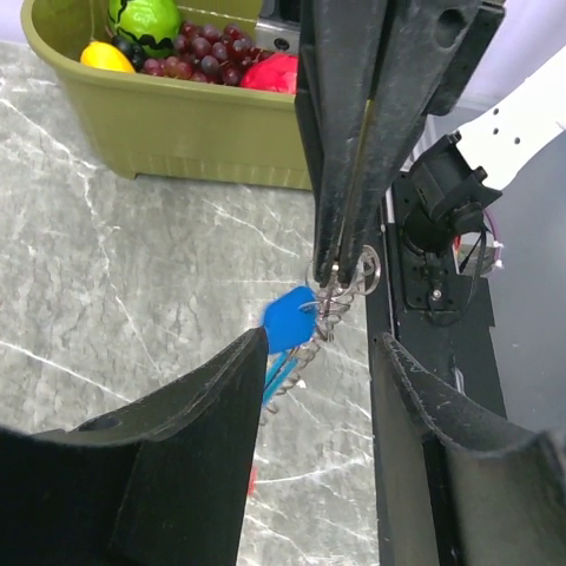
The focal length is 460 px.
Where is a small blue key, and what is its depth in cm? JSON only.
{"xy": [289, 317], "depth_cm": 16.0}
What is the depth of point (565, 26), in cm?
66.0
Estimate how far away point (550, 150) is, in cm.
72.2
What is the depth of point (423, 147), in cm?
65.9
